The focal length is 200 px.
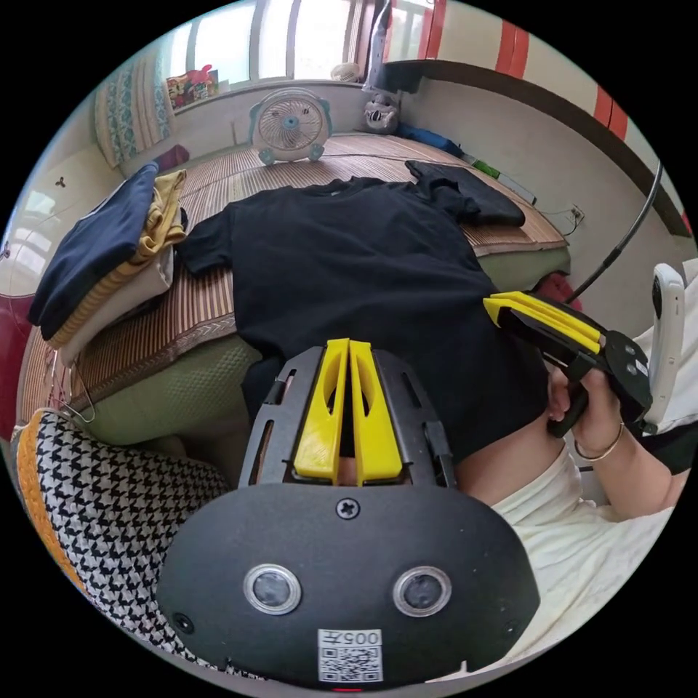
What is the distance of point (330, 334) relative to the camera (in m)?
0.218

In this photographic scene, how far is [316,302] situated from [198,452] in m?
0.618

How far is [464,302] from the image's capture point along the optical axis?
0.725 feet

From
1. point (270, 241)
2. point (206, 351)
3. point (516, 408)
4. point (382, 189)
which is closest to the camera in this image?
point (516, 408)

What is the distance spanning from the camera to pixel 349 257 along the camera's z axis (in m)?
0.309

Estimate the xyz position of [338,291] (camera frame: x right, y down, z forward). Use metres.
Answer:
(-0.016, -0.080, 0.262)

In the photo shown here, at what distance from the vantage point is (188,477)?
34.9 centimetres

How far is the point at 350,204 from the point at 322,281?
0.871 ft

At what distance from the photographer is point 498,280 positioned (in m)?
0.421

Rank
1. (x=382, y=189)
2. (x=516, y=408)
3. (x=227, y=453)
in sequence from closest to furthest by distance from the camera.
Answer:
(x=516, y=408), (x=382, y=189), (x=227, y=453)

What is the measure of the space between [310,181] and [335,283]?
461mm

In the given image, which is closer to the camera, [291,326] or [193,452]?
[291,326]

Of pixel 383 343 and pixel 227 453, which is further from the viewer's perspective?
pixel 227 453

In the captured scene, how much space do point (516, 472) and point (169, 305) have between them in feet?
1.845

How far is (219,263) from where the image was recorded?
0.286 meters

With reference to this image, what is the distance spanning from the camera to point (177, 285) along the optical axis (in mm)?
277

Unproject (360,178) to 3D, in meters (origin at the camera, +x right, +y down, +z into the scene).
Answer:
(0.029, -0.493, 0.454)

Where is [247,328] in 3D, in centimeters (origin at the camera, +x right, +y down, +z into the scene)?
(-13.5, -3.3, 24.8)

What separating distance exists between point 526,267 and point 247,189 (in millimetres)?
865

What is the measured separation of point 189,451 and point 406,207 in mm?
874

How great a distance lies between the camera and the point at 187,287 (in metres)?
0.275

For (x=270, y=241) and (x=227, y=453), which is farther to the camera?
(x=227, y=453)

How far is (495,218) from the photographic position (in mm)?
414
